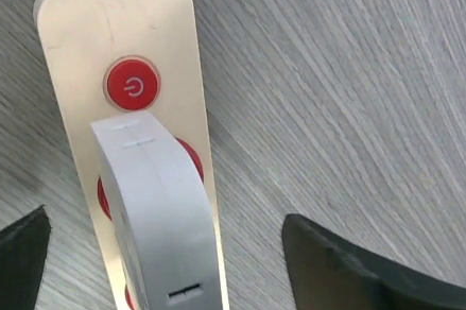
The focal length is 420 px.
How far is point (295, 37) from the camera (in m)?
0.169
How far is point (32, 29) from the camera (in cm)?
13.8
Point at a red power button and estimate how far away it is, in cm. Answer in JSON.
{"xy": [132, 85], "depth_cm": 12.7}
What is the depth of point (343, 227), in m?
0.221
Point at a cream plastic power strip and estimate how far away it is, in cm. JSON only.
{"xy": [118, 34], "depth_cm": 12.0}
